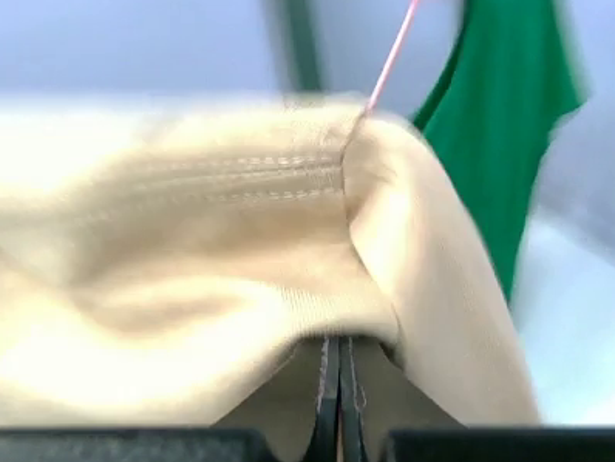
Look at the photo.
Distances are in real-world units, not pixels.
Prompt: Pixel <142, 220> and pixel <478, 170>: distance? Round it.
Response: about 18 inches

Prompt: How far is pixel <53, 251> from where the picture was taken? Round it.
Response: about 6 inches

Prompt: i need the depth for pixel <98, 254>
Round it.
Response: about 6 inches

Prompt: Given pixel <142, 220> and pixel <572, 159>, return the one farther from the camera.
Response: pixel <572, 159>

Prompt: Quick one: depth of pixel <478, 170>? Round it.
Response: about 22 inches

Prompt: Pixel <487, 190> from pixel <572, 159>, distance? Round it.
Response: about 12 inches

